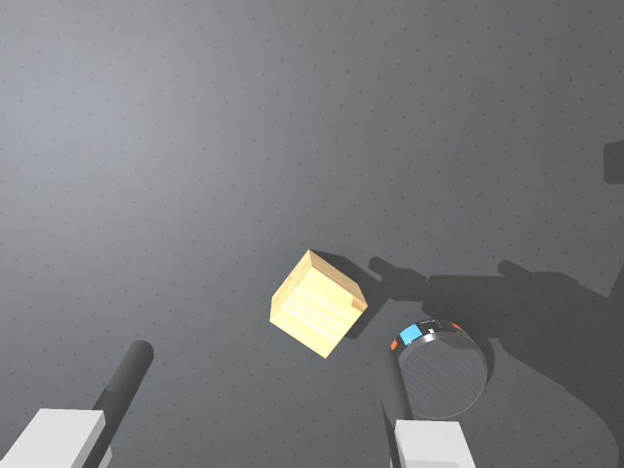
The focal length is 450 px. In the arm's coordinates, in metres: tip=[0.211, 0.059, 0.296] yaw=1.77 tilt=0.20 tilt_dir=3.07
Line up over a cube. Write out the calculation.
Cube: at (317, 304)
Going straight down, the gripper lands at: (277, 232)
Gap right in the image ≈ 0.033 m
Gap up in the image ≈ -0.045 m
Image right, in the arm's axes = (cos(yaw), sin(yaw)) = (cos(1.77), sin(1.77)) = (-0.198, 0.980)
Image up, in the arm's axes = (-sin(yaw), cos(yaw)) = (-0.980, -0.198)
Move = gap right × image right + gap up × image up = 0.033 × (-0.198, 0.980) + (-0.045) × (-0.980, -0.198) = (0.038, 0.041) m
New position = tip + move = (0.211, 0.059) + (0.038, 0.041) = (0.249, 0.100) m
Distance to move = √(0.038² + 0.041²) = 0.056 m
Lined up before the move (within 0.02 m)? 0.056 ≥ 0.02, so no
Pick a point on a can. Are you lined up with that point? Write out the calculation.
Can: at (439, 368)
Going straight down, the gripper lands at: (277, 232)
Gap right in the image ≈ 0.143 m
Gap up in the image ≈ -0.111 m
Image right, in the arm's axes = (cos(yaw), sin(yaw)) = (cos(1.77), sin(1.77)) = (-0.198, 0.980)
Image up, in the arm's axes = (-sin(yaw), cos(yaw)) = (-0.980, -0.198)
Move = gap right × image right + gap up × image up = 0.143 × (-0.198, 0.980) + (-0.111) × (-0.980, -0.198) = (0.080, 0.162) m
New position = tip + move = (0.211, 0.059) + (0.080, 0.162) = (0.291, 0.221) m
Distance to move = √(0.080² + 0.162²) = 0.181 m
Lined up (within 0.02 m)? 0.181 ≥ 0.02, so no
